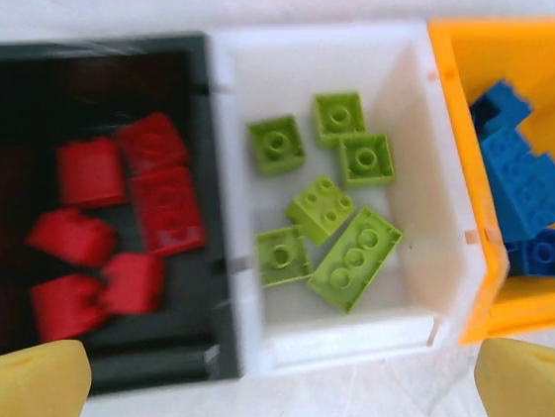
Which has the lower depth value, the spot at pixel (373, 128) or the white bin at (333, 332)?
The white bin at (333, 332).
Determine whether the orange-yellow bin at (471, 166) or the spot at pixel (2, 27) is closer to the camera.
The orange-yellow bin at (471, 166).
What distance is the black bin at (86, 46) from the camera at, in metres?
Roughly 0.197 meters.
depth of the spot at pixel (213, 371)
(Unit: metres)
Roughly 0.201 meters.
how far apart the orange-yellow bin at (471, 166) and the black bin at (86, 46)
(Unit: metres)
Roughly 0.205 meters.
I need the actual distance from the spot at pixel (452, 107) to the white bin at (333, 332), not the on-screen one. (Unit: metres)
Roughly 0.134 meters.
